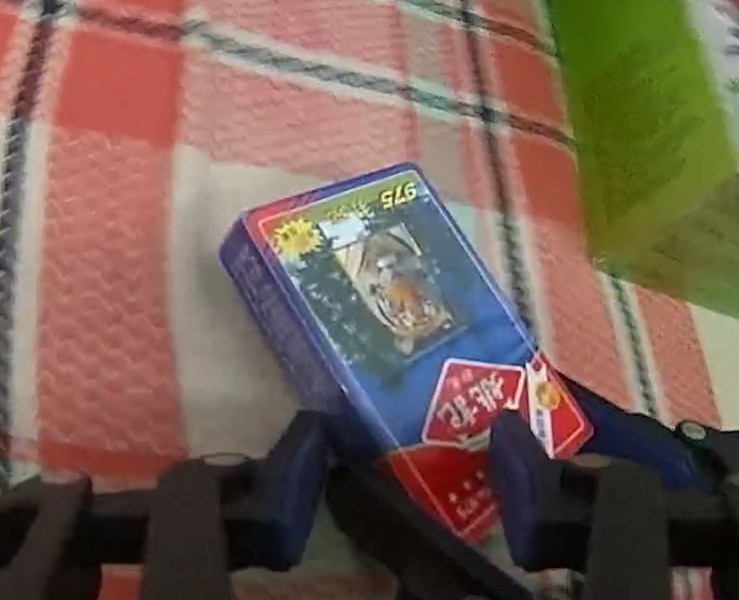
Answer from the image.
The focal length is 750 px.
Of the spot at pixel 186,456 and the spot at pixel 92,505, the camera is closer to the spot at pixel 92,505.
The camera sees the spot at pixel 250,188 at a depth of 19.0 cm.
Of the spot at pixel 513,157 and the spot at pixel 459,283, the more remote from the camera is the spot at pixel 513,157.
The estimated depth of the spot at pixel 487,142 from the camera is 24.6 cm.
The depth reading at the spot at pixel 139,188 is 17.5 cm.
